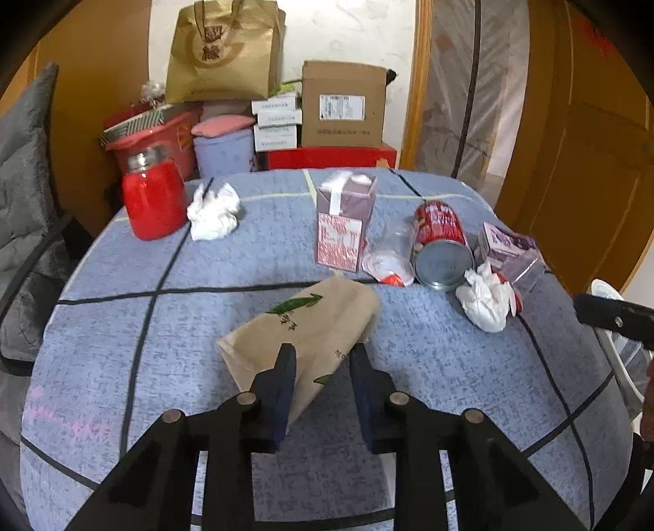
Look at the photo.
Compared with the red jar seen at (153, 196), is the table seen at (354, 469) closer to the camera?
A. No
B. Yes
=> B
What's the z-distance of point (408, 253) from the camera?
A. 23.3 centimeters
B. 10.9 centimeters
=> A
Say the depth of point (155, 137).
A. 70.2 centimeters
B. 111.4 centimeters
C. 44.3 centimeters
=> C
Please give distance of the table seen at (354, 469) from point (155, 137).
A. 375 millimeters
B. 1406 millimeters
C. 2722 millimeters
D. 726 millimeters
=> D
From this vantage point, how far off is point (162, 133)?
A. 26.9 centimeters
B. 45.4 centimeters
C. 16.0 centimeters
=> B
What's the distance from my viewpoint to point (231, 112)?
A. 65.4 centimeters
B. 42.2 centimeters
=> A
